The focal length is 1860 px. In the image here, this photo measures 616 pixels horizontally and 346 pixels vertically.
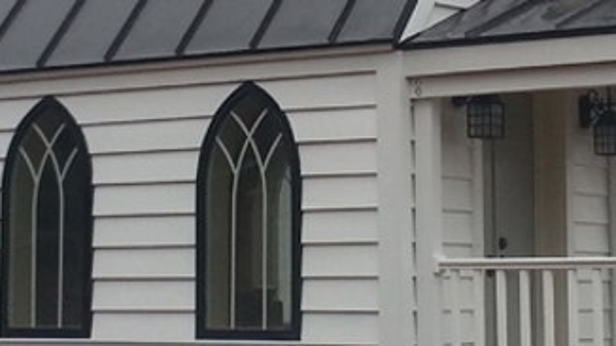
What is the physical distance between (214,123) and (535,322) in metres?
2.70

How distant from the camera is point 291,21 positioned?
11355 millimetres

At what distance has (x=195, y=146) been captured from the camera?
11.6 m

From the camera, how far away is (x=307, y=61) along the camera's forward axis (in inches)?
440

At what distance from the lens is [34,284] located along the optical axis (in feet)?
40.5

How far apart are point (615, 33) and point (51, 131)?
4.01 metres

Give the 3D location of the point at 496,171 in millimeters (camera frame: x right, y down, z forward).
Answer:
(1247, -13, 12370)

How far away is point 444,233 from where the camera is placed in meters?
11.4

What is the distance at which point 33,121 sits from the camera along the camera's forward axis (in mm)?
12377

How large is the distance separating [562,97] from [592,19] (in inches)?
93.8

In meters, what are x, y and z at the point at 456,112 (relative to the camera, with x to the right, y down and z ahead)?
(0.93, -0.38, 11.69)

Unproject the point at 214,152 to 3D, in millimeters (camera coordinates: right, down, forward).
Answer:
(-584, -130, 11630)

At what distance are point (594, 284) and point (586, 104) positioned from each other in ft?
8.97

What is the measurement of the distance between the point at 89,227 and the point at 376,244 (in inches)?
84.8

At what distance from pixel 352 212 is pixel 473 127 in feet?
3.49

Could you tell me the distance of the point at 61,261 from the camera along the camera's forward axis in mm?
12206

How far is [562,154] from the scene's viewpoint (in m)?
12.8

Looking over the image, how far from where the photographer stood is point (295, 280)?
36.8 ft
